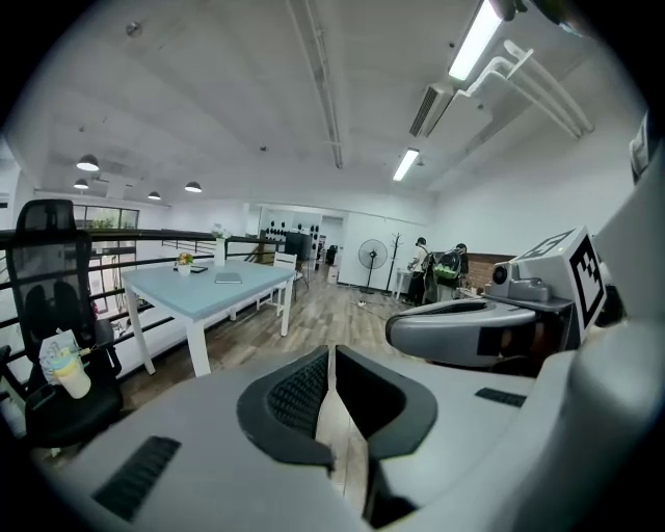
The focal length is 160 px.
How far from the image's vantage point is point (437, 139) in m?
2.084

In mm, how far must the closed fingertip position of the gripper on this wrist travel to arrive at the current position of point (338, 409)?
1146

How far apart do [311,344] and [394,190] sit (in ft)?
14.156

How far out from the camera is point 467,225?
2558 millimetres

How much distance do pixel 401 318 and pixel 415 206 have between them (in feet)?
15.784

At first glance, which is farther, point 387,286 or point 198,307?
point 387,286

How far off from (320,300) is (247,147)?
4.726 metres

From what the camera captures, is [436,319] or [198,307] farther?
[198,307]

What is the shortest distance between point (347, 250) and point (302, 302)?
2.138 metres

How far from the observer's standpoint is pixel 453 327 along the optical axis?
0.077 meters

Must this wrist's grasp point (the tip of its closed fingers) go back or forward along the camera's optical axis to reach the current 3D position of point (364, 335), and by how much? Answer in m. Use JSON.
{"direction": "forward", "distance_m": 1.841}

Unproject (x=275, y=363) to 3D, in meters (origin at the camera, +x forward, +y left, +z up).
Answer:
(0.075, 0.030, -0.052)

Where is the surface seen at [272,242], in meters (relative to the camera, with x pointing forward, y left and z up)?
(2.738, 1.067, 0.455)

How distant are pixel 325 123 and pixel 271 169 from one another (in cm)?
261.8

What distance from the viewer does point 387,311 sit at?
290.4 cm

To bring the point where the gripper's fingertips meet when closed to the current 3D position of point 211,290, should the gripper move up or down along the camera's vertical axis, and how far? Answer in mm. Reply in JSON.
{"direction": "down", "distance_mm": 60}

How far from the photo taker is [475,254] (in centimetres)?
226.0

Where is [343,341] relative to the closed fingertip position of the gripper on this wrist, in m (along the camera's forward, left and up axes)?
(1.641, -0.135, -0.822)

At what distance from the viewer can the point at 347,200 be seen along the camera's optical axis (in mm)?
4141

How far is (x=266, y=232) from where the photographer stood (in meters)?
5.982

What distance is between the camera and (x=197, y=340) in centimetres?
47.9

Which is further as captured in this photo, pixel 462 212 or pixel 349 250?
pixel 349 250

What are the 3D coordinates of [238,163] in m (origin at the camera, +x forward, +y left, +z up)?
(4.351, 3.193, 3.585)

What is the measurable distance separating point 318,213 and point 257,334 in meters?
4.872

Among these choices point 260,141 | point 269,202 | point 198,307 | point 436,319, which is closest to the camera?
point 436,319

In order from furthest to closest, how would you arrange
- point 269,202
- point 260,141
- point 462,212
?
1. point 269,202
2. point 260,141
3. point 462,212

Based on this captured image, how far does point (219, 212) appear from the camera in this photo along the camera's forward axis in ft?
15.281
